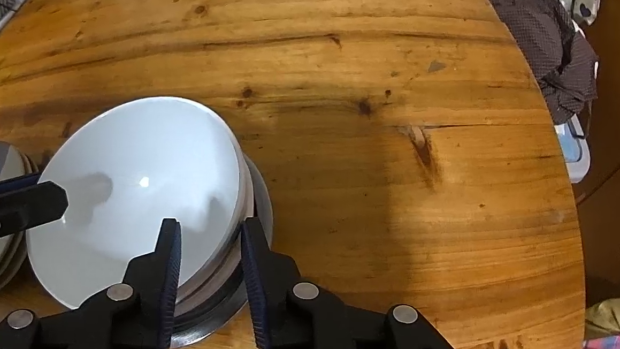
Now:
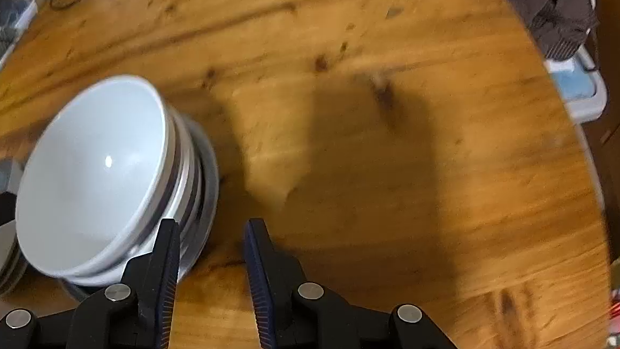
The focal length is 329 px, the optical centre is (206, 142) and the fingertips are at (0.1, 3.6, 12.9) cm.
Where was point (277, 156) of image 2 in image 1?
[316, 195]
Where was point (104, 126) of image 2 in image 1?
[144, 143]
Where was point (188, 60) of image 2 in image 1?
[220, 72]
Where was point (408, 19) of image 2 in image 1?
[448, 77]
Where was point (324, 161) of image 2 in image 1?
[363, 207]
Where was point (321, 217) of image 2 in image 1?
[354, 262]
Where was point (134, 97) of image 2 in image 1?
[188, 118]
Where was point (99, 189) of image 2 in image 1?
[128, 208]
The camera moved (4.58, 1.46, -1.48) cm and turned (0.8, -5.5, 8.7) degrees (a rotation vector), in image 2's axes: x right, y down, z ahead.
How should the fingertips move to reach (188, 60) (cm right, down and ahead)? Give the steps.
Match in image 1: (220, 72)
Lens distortion: small
Without the rotation = (220, 72) rotated by (-0.8, 5.5, -8.7) degrees = (241, 73)
Parallax in x = 241 - 188 = 53 px
Pixels from centre = 241 - 206 = 35 px
Depth = (focal length × move right - pixels from centre × move ahead) / parallax = (329 × 4.58 - 35 × (-1.48)) / 53 = (1506.82 - (-51.8)) / 53 = 1558.62 / 53 = 29.4 cm
Right of the camera ≈ -1.7 cm
Down from the camera ≈ -7.5 cm
Offset = (right, down, depth) - fingertips = (-1.7, -7.5, 29.4) - (0.1, 3.6, 12.9) = (-1.8, -11.1, 16.5) cm
Would closing now pinch that exact spot? no
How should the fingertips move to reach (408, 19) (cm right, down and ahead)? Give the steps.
Match in image 1: (448, 77)
Lens distortion: too large to triangulate
Depth ≈ 19.8 cm
Right of the camera ≈ 14.9 cm
Down from the camera ≈ -9.1 cm
Offset = (right, down, depth) - fingertips = (14.9, -9.1, 19.8) - (0.1, 3.6, 12.9) = (14.8, -12.7, 6.9) cm
Would closing now pinch that exact spot? no
